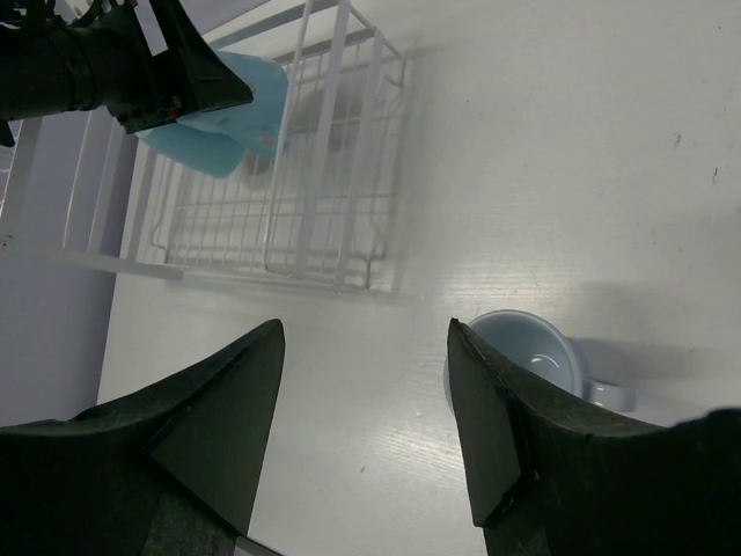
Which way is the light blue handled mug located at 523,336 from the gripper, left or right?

Right

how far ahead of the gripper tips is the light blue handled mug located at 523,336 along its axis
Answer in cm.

8.4 centimeters

